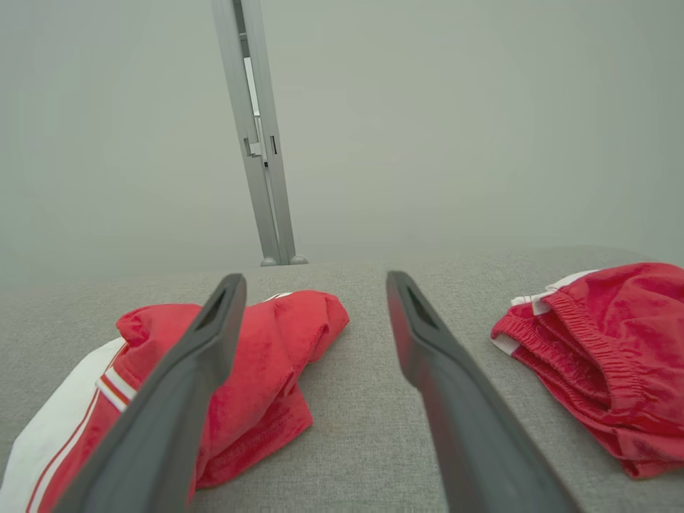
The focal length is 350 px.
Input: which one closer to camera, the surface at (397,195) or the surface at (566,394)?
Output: Looks like the surface at (566,394).
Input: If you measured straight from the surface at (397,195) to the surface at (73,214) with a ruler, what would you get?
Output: About 0.722 metres, straight-line.
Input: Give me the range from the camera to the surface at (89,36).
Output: Maybe 0.577 metres.
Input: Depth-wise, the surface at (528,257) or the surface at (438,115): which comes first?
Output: The surface at (528,257) is closer to the camera.
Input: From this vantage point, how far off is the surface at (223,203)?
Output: That's 0.724 metres.
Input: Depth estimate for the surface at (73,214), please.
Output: That's 0.730 metres.
